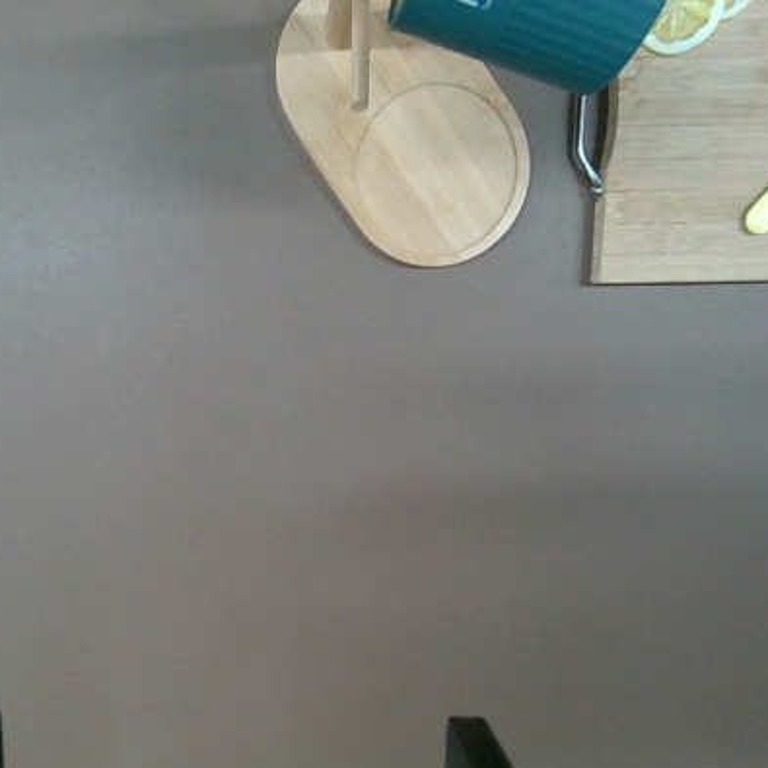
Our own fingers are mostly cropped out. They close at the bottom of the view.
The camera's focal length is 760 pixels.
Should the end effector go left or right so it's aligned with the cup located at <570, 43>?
Right
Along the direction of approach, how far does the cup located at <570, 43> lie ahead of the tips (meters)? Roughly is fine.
0.17 m
